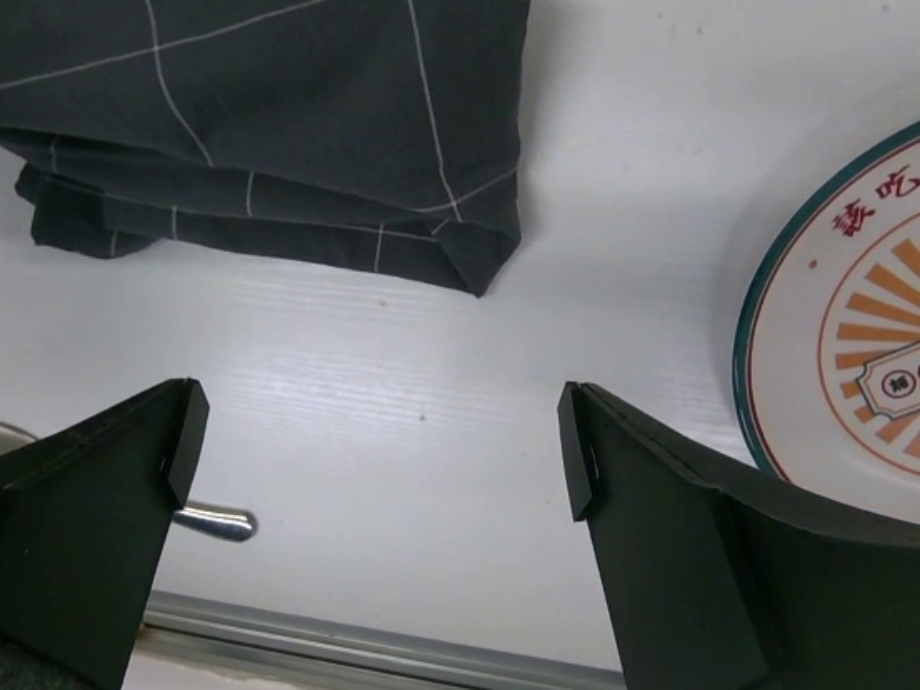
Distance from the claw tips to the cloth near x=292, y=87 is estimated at 148 mm.
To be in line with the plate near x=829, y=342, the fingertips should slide 185 mm to the right.
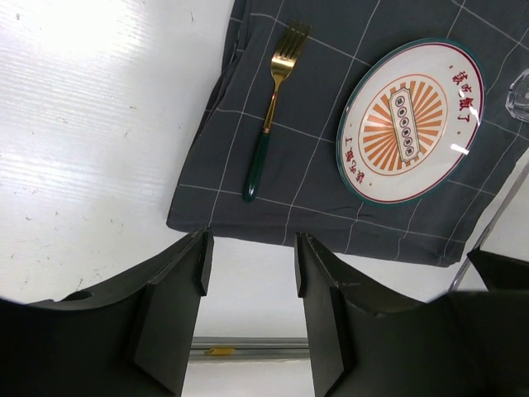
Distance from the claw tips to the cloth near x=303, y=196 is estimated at 257 mm.
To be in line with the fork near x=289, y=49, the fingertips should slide 28 mm to the right.
